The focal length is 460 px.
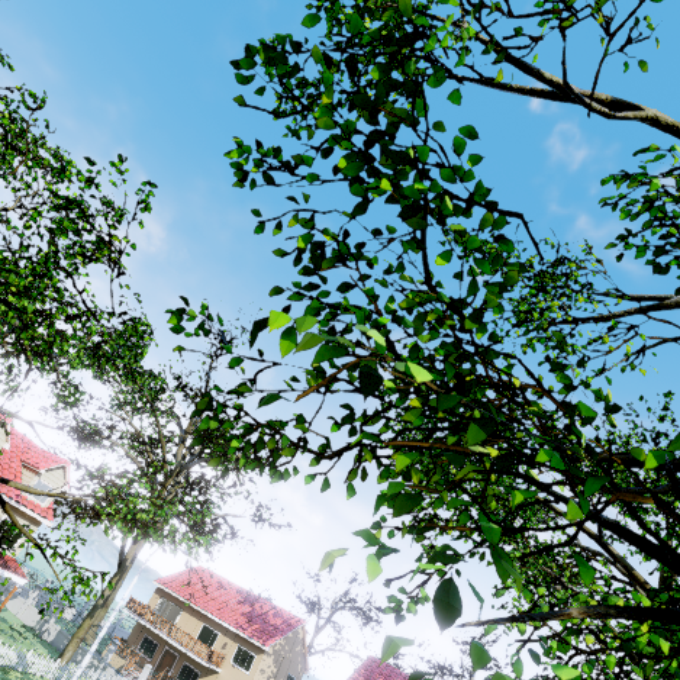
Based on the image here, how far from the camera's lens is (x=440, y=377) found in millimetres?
2883

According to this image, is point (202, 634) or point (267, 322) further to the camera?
point (202, 634)

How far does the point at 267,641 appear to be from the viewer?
130ft

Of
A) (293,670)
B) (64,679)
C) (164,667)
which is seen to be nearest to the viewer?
(64,679)

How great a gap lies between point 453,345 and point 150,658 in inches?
1982

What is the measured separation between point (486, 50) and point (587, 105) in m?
4.39

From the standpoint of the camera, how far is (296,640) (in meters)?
44.2

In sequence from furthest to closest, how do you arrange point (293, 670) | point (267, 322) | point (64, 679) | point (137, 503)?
point (293, 670) > point (64, 679) > point (137, 503) > point (267, 322)

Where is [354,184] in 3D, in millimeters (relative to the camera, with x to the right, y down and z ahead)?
(68, -819, 2394)

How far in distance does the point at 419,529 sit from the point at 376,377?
0.84 metres

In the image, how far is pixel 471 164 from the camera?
2338 millimetres

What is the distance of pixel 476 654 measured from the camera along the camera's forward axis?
1.56 m

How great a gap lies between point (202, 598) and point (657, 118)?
4841 cm

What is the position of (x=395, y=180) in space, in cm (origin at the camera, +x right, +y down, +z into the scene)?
(31, -94, 269)

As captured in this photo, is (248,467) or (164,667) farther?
(164,667)

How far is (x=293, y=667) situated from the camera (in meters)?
44.4

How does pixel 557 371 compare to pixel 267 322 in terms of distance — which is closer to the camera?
pixel 267 322

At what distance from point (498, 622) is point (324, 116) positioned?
85.8 inches

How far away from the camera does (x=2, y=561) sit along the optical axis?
24515mm

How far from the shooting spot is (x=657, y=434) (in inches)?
1214

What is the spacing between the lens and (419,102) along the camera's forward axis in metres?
2.32

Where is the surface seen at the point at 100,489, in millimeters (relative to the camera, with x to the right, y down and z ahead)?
(-4676, 2870, 8855)

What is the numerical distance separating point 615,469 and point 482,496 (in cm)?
3456
